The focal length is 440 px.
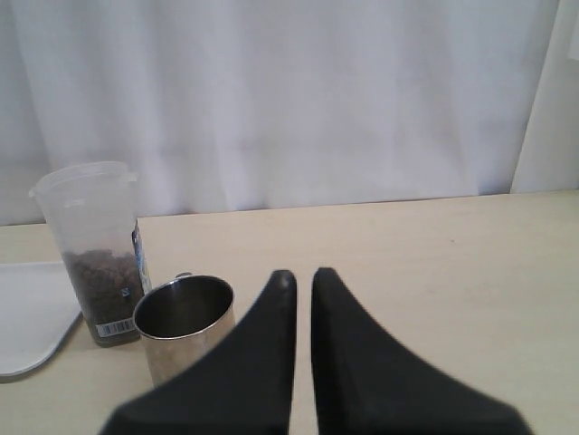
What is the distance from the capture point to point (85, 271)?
417 mm

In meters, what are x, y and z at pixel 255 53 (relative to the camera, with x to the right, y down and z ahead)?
(-0.046, -0.202, 0.616)

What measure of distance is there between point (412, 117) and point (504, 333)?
0.340 m

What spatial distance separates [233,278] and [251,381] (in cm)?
50.0

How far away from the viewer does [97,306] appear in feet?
1.423

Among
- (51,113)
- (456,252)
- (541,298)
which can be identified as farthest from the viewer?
(51,113)

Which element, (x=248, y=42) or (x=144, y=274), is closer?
(x=144, y=274)

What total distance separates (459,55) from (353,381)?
636mm

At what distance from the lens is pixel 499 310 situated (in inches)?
18.18

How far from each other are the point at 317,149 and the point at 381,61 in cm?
15.7

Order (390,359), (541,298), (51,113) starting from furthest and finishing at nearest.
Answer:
(51,113)
(541,298)
(390,359)

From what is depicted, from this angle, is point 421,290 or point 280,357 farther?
point 421,290

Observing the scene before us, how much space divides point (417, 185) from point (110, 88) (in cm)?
48.5

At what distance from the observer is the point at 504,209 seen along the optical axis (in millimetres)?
674

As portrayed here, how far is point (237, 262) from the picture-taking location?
591mm

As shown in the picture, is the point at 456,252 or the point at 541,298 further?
the point at 456,252

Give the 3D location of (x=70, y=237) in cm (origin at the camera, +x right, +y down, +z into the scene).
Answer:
(-19.5, 3.4, 40.2)

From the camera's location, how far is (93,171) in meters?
0.435

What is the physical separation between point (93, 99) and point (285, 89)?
279 millimetres

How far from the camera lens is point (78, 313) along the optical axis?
508 millimetres

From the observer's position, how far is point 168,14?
59.5cm

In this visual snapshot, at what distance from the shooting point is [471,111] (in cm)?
65.4

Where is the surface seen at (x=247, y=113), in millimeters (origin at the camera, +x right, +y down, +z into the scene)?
(-61, -127, 658)
